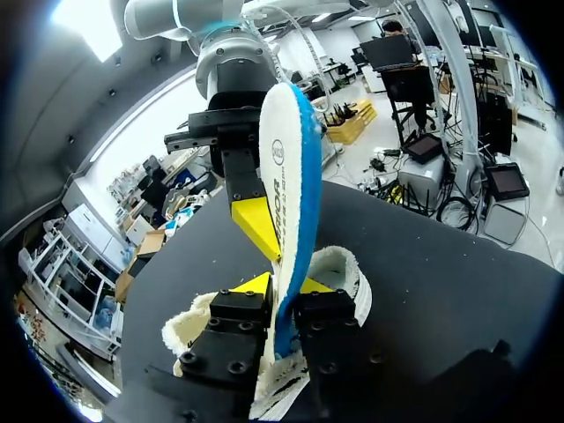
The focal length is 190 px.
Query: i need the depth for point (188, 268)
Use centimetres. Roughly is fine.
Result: 35
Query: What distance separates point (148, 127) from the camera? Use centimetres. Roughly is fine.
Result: 327
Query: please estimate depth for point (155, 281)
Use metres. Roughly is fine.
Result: 0.39
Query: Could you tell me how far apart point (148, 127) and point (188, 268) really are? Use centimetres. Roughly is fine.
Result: 466
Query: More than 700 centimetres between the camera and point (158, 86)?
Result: no
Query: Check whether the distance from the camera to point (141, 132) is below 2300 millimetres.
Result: no
